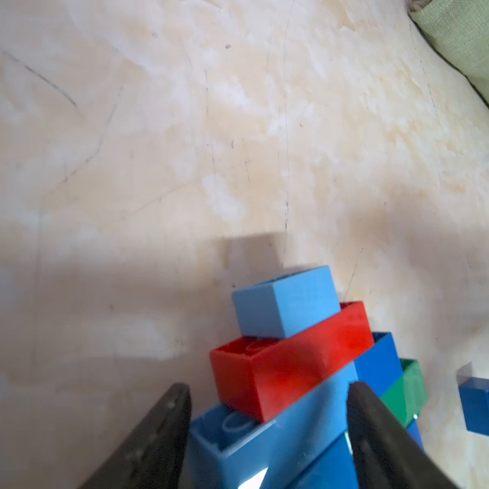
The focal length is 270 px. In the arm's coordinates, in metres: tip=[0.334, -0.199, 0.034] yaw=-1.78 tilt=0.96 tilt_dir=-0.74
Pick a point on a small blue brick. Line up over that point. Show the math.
Small blue brick: pixel (286, 304)
Where the gripper would land: (267, 397)
Gap right in the image ≈ 0.003 m
Gap up in the image ≈ 0.029 m
Image right, in the arm's axes = (cos(yaw), sin(yaw)) = (cos(-1.78), sin(-1.78)) = (-0.208, -0.978)
Image up, in the arm's axes = (-sin(yaw), cos(yaw)) = (0.978, -0.208)
Move = gap right * image right + gap up * image up = 0.003 * (-0.208, -0.978) + 0.029 * (0.978, -0.208) = (0.028, -0.009) m
New position = tip + move = (0.334, -0.199) + (0.028, -0.009) = (0.362, -0.208) m
Distance to move = sqrt(0.028^2 + (-0.009)^2) = 0.029 m
Lined up to begin with (within 0.02 m)? 0.029 >= 0.02, so no
